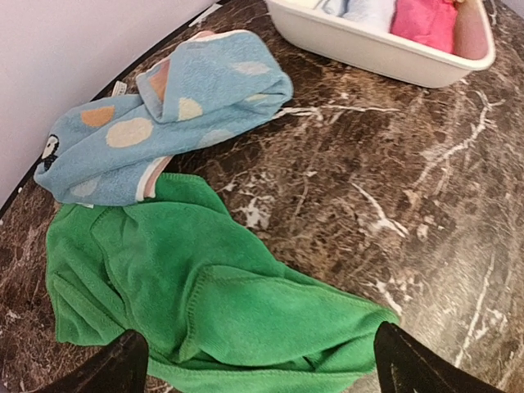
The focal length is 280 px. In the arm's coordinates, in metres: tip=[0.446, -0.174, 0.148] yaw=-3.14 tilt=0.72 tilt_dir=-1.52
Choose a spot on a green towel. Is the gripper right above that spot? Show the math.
Green towel: pixel (164, 268)
Going straight down, the gripper lands at: (268, 314)
Gap right in the image ≈ -0.081 m
Gap up in the image ≈ 0.035 m
Image right, in the arm's axes = (cos(yaw), sin(yaw)) = (cos(-3.14), sin(-3.14)) = (-1.000, -0.002)
Image up, in the arm's axes = (-sin(yaw), cos(yaw)) = (0.002, -1.000)
Move = gap right × image right + gap up × image up = -0.081 × (-1.000, -0.002) + 0.035 × (0.002, -1.000) = (0.081, -0.035) m
Goal = tip + move = (0.446, -0.174) + (0.081, -0.035) = (0.527, -0.209) m
Distance to move = √(0.081² + (-0.035)²) = 0.088 m
Lined up (within 0.02 m)? 0.088 ≥ 0.02, so no
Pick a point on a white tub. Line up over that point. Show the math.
White tub: pixel (385, 53)
Going straight down, the gripper lands at: (268, 314)
Gap right in the image ≈ 0.122 m
Gap up in the image ≈ 0.226 m
Image right, in the arm's axes = (cos(yaw), sin(yaw)) = (cos(-3.14), sin(-3.14)) = (-1.000, -0.002)
Image up, in the arm's axes = (-sin(yaw), cos(yaw)) = (0.002, -1.000)
Move = gap right × image right + gap up × image up = 0.122 × (-1.000, -0.002) + 0.226 × (0.002, -1.000) = (-0.122, -0.226) m
Goal = tip + move = (0.446, -0.174) + (-0.122, -0.226) = (0.324, -0.400) m
Distance to move = √((-0.122)² + (-0.226)²) = 0.257 m
Lined up before moving (within 0.02 m)? 0.257 ≥ 0.02, so no
